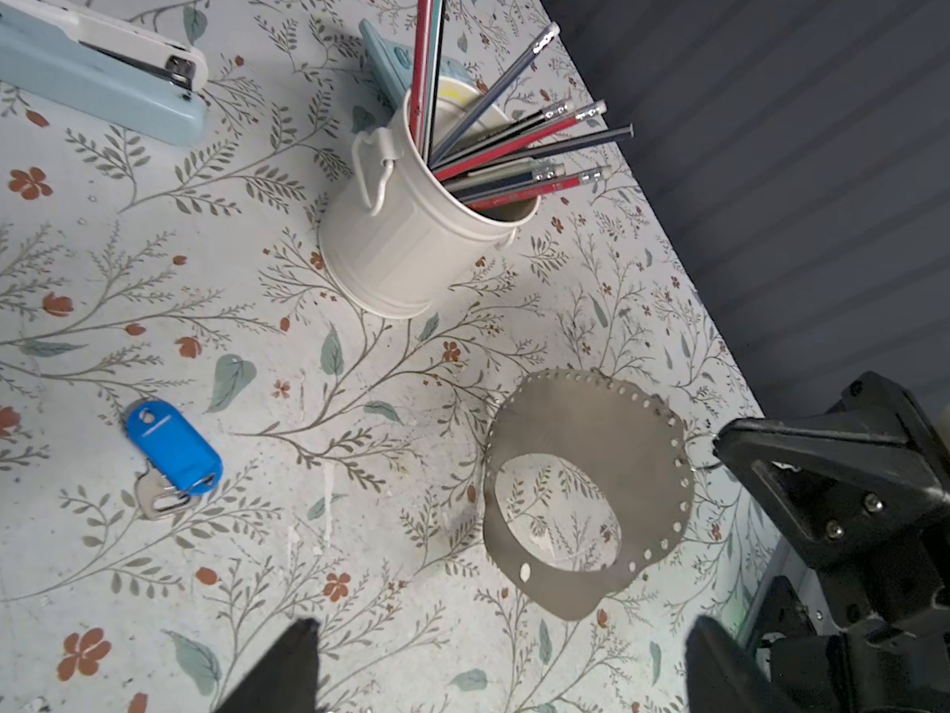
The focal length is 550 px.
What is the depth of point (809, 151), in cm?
62.1
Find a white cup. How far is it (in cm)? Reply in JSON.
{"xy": [405, 237], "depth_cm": 30.6}
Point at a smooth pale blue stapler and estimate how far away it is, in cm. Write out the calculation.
Location: (69, 54)
Opposite edges: (66, 105), (99, 14)
Size in the image = sqrt((99 - 66)^2 + (105 - 14)^2) = 97 px
Actual size: about 4.9 cm
Depth = focal length * actual size / size in the image = 550 * 4.9 / 97 = 27.8 cm
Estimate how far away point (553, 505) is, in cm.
40.0
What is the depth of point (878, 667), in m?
0.39
